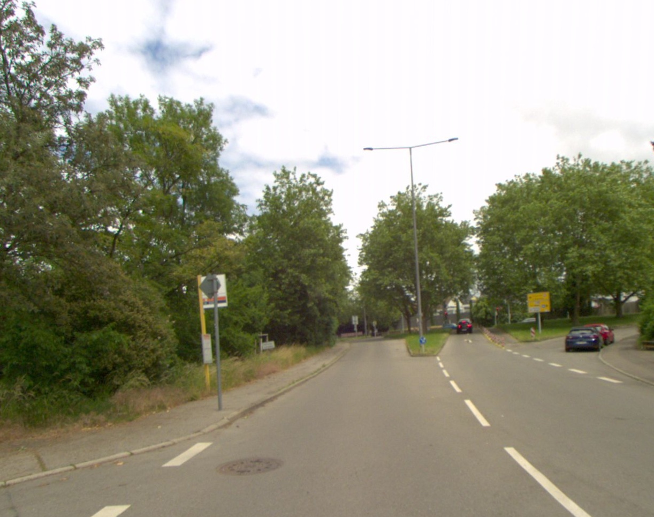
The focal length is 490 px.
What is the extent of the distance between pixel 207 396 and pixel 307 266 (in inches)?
712

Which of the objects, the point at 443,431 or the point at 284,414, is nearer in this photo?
the point at 443,431

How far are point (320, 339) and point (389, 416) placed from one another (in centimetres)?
3188

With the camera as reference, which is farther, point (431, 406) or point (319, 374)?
point (319, 374)

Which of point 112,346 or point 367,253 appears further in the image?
point 367,253

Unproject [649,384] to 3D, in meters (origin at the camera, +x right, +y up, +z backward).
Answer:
(8.86, -3.40, -12.62)

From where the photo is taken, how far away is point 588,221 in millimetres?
51164

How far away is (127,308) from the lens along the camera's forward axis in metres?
12.0

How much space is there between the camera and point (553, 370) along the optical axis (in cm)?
1755

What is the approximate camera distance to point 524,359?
2272 centimetres

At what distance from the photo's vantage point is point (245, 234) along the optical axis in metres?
35.5

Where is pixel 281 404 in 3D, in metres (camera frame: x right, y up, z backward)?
(-1.19, -3.85, -12.49)

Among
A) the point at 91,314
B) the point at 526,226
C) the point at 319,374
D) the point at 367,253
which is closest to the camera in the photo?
the point at 91,314

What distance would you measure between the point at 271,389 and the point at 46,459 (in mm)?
8849

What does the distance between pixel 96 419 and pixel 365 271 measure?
202 feet

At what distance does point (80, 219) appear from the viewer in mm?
8679

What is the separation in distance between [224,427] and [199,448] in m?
1.36

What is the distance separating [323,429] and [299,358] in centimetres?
1910

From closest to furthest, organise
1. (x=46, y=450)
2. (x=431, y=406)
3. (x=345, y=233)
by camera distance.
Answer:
(x=46, y=450), (x=431, y=406), (x=345, y=233)

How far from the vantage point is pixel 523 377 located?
15.3 metres

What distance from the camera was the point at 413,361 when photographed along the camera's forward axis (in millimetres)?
25182

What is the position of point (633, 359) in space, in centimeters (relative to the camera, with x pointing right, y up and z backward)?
(1281, -415, -1943)

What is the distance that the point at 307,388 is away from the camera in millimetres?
16111
